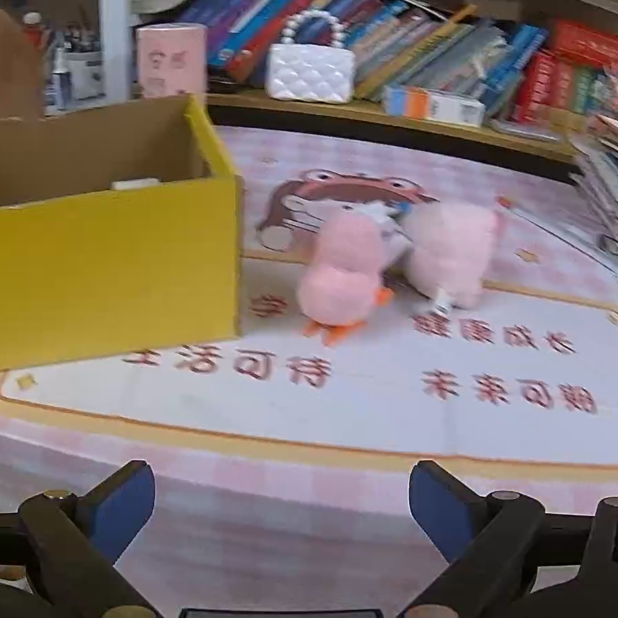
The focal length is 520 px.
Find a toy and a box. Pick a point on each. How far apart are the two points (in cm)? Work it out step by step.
Toy: pixel (341, 289), depth ≈ 32.4 cm
Box: pixel (5, 254), depth ≈ 25.8 cm
Offset in the image plane ≈ 19.5 cm
Depth offset = 32.4 − 25.8 = 6.6 cm
Total distance = √(offset in the image plane² + depth offset²) = √(19.5² + 6.6²) = 20.6 cm
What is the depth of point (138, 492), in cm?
11.9
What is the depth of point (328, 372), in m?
0.333
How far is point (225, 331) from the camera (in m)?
0.344
